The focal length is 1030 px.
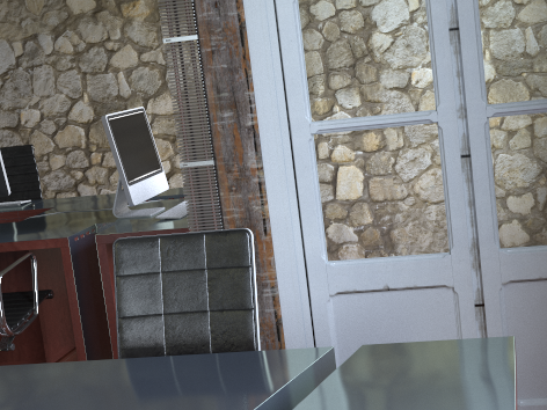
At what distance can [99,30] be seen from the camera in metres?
6.43

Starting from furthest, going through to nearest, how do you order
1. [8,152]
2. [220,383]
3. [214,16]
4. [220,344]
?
[8,152] → [214,16] → [220,344] → [220,383]

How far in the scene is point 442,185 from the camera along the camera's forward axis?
317 cm

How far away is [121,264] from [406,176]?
2.99 ft

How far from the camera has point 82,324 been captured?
4.48m

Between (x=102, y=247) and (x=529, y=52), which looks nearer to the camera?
(x=529, y=52)

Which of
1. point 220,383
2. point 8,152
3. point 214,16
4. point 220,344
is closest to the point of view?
point 220,383

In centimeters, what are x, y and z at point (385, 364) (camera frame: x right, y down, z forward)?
(27, 38, 242)

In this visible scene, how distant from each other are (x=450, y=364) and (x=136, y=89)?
4.42m

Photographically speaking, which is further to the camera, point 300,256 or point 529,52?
point 300,256

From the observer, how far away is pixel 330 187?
325 cm

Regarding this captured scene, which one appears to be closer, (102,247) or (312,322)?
(312,322)

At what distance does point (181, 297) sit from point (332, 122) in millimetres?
717

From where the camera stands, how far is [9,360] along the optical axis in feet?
16.9

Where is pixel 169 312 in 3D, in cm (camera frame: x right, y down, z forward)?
(-30, 31, 304)

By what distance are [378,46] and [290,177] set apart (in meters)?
0.50

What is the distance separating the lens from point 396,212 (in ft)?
10.5

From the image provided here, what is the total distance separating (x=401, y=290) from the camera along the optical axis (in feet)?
10.7

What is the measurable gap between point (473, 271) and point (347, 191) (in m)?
0.47

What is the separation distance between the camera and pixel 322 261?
10.8 feet

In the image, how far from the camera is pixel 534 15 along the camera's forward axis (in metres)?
3.02

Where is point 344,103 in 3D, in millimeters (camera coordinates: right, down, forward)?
(223, -317, 3194)

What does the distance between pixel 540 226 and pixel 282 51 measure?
967 mm
